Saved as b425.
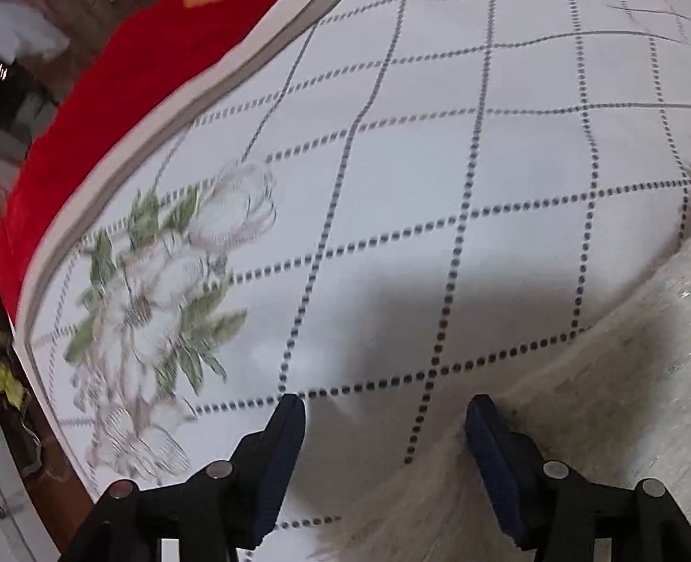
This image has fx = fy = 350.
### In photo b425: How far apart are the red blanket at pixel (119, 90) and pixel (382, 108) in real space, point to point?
That's roughly 23.6 cm.

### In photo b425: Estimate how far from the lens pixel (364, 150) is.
It's roughly 15.1 cm from the lens.

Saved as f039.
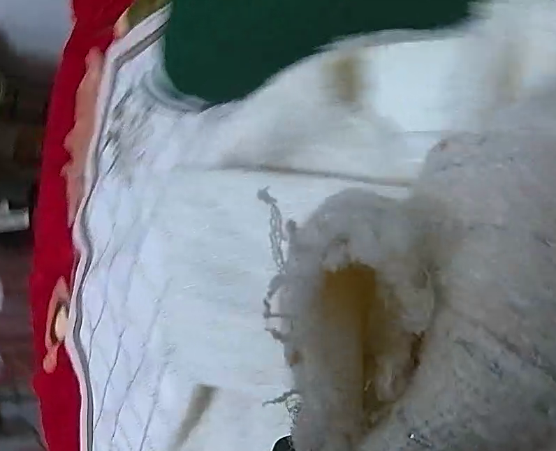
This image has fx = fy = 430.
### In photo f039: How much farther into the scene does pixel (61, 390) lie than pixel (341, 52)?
Just about 32.9 cm.

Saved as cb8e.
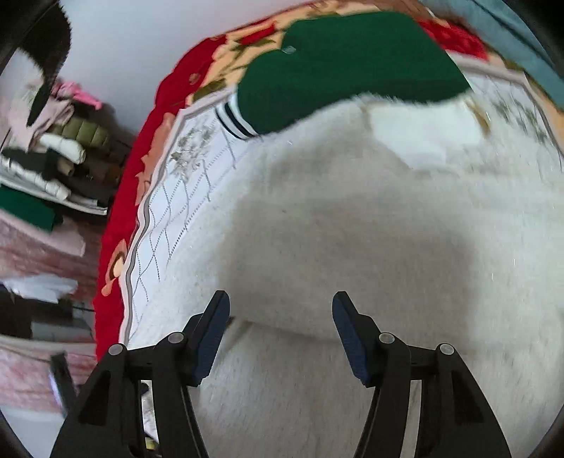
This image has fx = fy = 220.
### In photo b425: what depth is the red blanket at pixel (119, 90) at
It's 22.2 cm away.

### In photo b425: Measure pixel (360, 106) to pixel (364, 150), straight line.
It's about 3.0 cm.

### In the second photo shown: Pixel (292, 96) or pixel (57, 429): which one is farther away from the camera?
Pixel (57, 429) is the more distant one.

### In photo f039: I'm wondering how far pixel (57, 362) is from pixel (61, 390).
About 4.8 cm apart.

